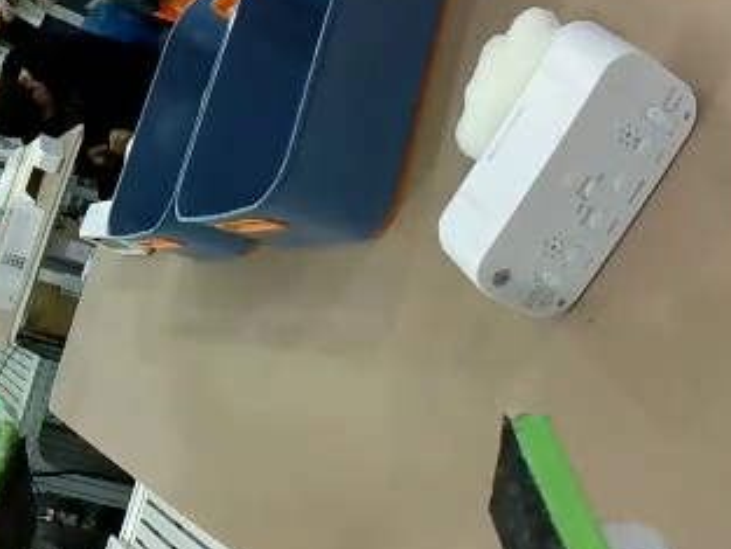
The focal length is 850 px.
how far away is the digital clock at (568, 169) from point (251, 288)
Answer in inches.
16.9 inches
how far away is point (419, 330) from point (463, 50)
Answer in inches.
8.1 inches
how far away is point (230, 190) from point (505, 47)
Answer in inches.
13.2 inches
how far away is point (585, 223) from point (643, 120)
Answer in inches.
2.2 inches
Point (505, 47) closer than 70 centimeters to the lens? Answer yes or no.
yes
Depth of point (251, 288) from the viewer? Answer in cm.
75.6 centimeters
